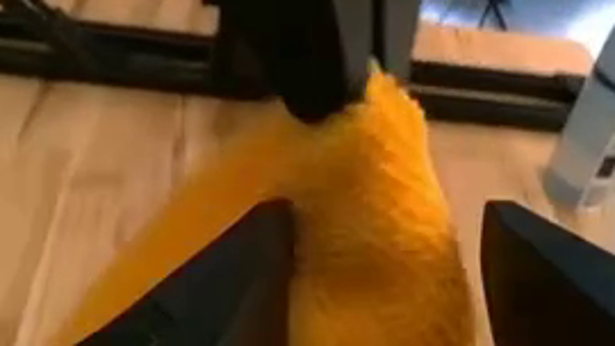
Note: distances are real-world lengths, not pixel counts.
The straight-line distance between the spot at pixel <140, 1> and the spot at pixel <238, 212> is 703 millimetres.
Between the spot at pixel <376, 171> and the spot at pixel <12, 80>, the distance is 607 millimetres.
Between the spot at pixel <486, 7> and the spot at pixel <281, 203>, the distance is 2829 millimetres.
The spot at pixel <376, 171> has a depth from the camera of 100 millimetres.
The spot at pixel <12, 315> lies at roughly 474 millimetres from the camera.
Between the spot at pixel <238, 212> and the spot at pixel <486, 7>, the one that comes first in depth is the spot at pixel <238, 212>.
